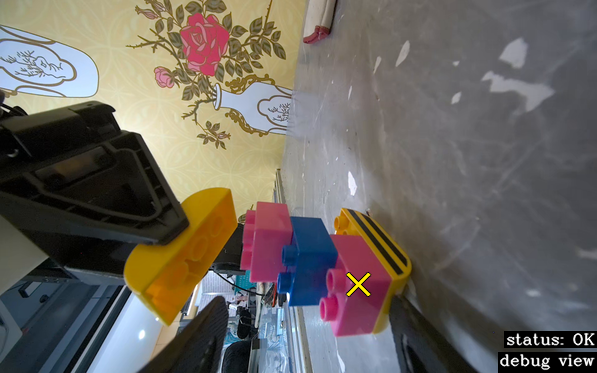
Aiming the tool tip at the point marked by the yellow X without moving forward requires 20 mm right and 21 mm up.
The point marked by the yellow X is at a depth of 80 mm.
